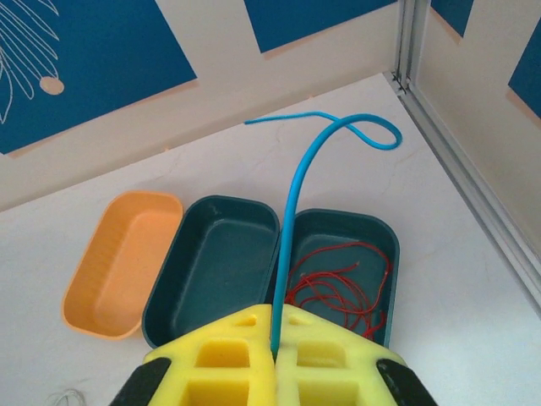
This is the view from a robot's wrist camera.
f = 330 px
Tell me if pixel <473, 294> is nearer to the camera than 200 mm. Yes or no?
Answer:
no
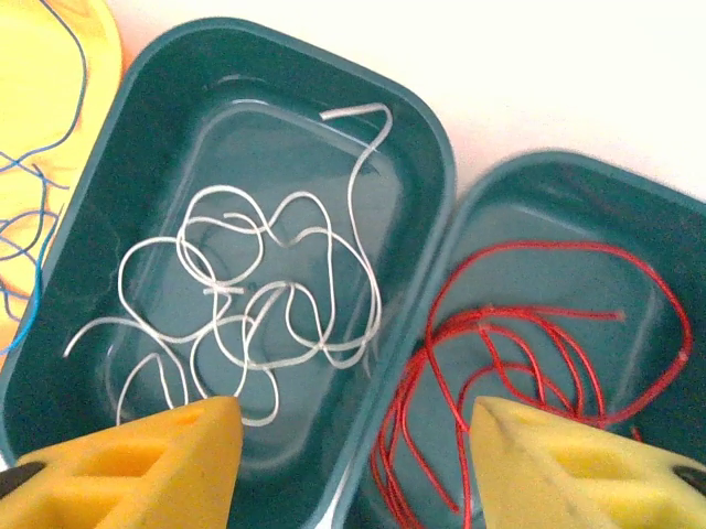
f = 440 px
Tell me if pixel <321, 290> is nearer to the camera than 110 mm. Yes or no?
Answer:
no
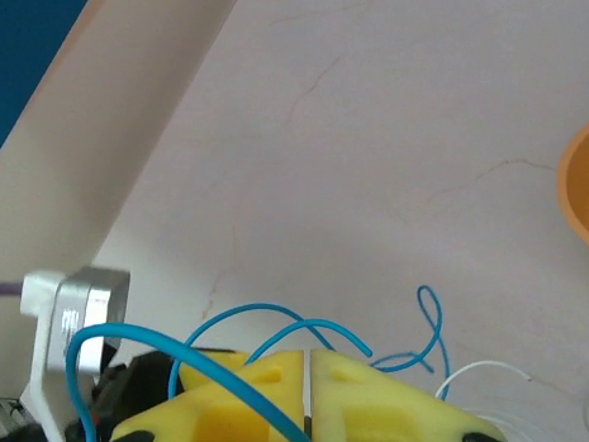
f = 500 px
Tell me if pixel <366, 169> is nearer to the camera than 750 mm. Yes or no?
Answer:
yes
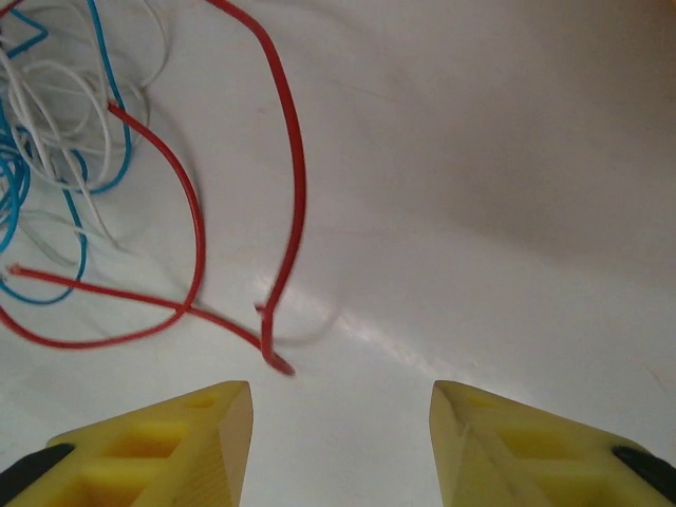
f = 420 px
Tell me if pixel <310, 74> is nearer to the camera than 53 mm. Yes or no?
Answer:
no
